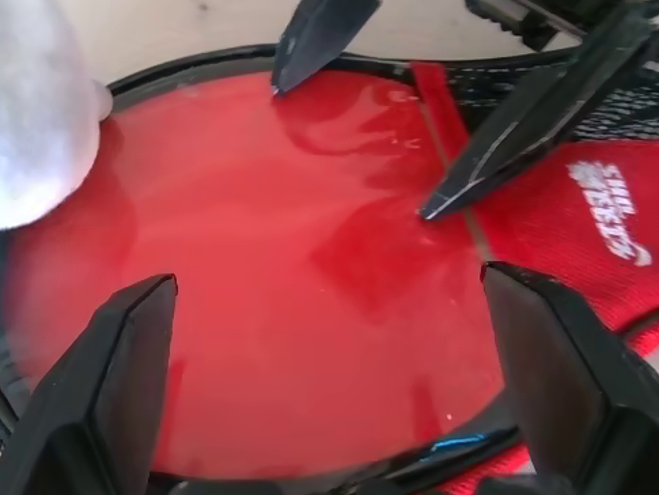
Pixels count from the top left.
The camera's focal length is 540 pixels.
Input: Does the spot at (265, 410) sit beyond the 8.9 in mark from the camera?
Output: nope
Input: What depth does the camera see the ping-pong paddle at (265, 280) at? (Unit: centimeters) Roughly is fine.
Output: 19 cm
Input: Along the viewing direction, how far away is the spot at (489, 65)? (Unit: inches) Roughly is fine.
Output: 9 in
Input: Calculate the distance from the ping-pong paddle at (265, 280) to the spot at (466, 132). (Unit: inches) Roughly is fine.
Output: 4 in
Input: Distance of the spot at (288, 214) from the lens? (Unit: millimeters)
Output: 200 mm
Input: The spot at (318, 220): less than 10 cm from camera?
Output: nope
